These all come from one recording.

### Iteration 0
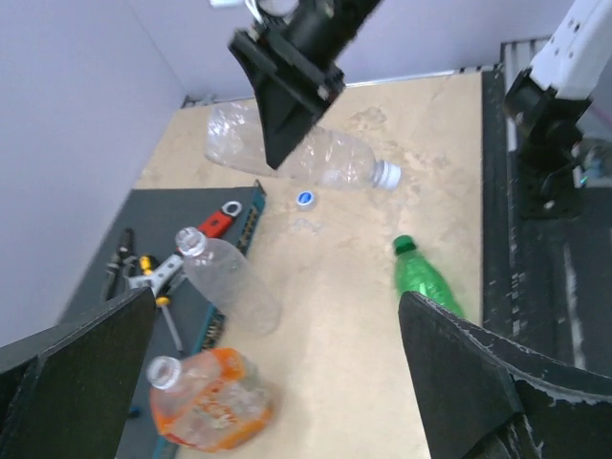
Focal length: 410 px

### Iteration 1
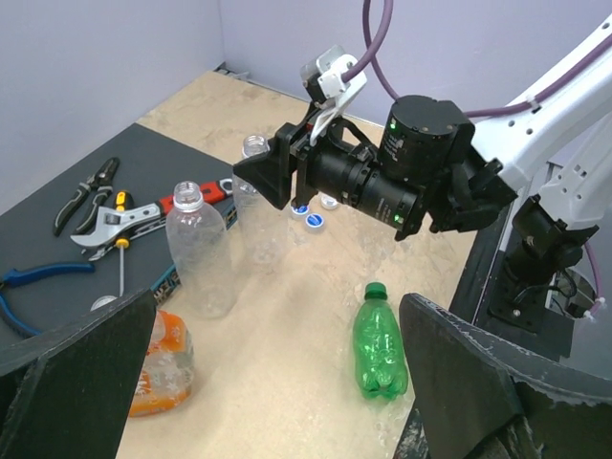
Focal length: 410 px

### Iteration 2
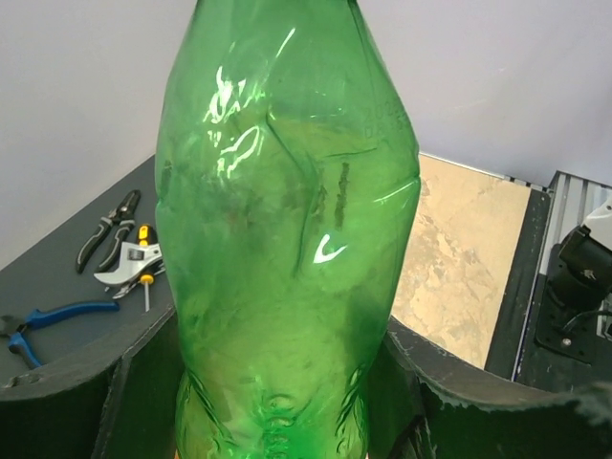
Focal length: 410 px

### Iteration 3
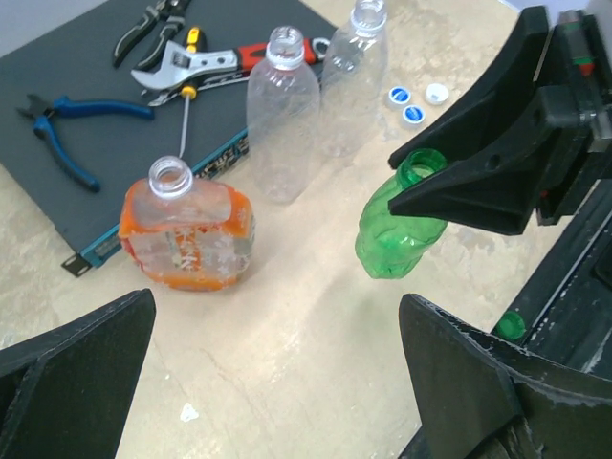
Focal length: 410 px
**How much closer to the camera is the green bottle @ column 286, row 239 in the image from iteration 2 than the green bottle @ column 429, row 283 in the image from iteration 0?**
432 mm

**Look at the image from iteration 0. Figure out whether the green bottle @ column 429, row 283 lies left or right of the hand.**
right

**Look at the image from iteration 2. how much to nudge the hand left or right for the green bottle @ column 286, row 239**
right by 6 mm

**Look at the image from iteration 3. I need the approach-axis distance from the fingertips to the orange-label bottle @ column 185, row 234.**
about 152 mm

